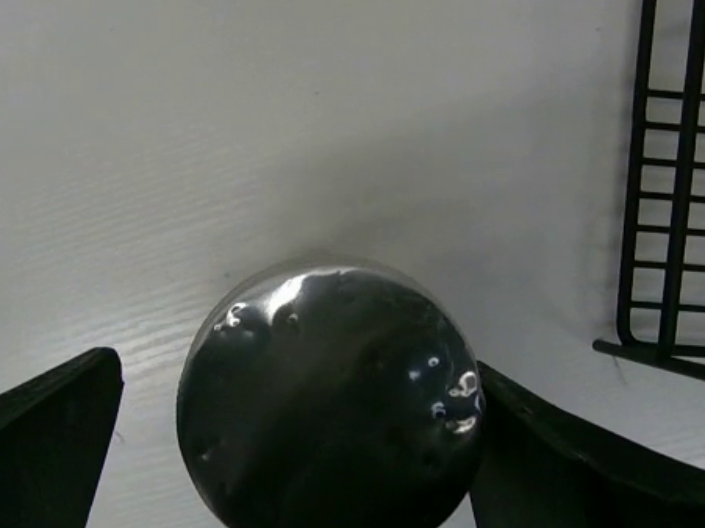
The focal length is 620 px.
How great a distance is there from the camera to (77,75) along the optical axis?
253mm

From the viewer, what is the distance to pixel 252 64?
25.8 cm

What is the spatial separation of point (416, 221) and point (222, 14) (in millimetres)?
118

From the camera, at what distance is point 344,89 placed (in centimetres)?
26.0

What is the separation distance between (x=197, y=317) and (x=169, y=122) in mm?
83

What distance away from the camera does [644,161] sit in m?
0.266

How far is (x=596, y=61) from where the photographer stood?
10.51 inches

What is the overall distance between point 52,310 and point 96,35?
0.117 meters

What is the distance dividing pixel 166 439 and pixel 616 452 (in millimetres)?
208

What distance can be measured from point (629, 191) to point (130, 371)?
0.732ft

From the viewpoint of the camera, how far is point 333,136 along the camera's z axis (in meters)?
0.260

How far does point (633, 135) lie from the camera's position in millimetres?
266

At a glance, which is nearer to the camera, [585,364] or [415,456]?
[415,456]

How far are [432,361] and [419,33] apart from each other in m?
0.193

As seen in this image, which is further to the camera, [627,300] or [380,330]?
[627,300]

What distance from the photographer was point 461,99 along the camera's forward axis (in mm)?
263

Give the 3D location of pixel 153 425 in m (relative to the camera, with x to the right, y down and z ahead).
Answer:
(-0.085, 0.069, 0.254)

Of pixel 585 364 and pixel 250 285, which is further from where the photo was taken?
pixel 585 364

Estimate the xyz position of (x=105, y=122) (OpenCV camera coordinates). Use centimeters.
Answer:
(-10.4, -5.9, 25.3)

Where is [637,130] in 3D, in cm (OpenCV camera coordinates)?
(11.8, -5.5, 26.6)

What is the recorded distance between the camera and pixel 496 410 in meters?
0.116
